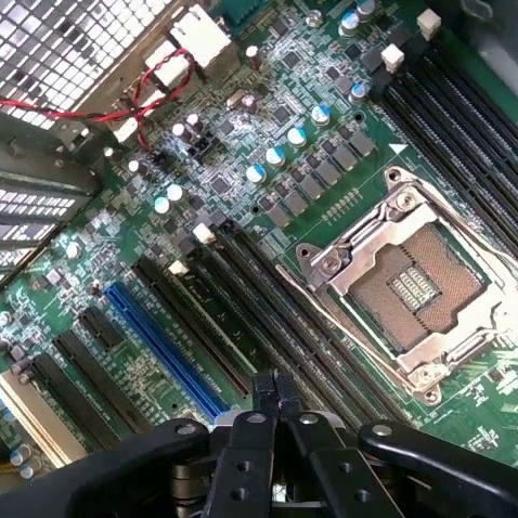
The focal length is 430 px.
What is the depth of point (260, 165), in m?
0.212
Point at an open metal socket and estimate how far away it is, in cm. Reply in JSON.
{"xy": [416, 288], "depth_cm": 20.4}
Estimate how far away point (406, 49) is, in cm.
18.6
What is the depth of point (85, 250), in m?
0.231
